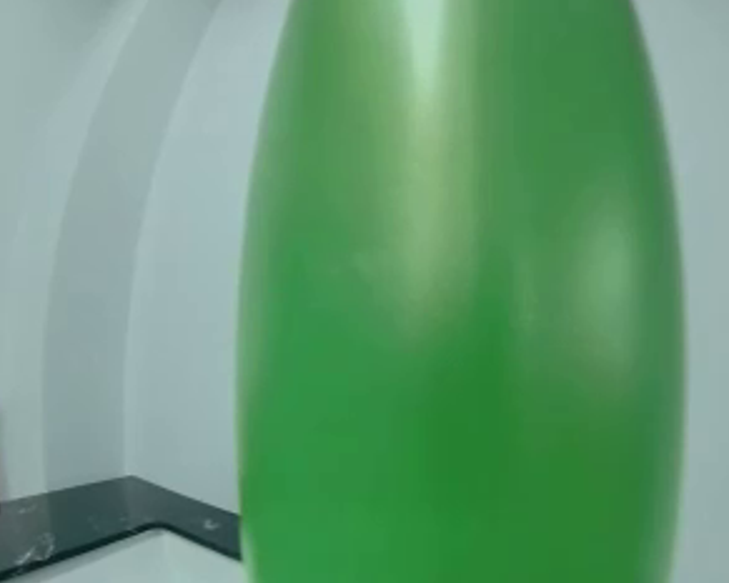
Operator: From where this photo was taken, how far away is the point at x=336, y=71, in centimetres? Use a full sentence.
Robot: The range from the camera to the point at x=336, y=71 is 5.7 cm.
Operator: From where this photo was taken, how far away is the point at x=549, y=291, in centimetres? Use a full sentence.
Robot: The range from the camera to the point at x=549, y=291 is 4.0 cm.
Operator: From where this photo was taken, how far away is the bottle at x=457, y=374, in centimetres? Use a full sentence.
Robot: The range from the camera to the bottle at x=457, y=374 is 3.9 cm.
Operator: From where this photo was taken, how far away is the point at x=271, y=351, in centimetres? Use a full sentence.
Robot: The range from the camera to the point at x=271, y=351 is 5.1 cm.
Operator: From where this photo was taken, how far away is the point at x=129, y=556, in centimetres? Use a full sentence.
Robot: The range from the camera to the point at x=129, y=556 is 45.4 cm.
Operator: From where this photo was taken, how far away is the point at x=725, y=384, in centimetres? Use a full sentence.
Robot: The range from the camera to the point at x=725, y=384 is 33.6 cm.
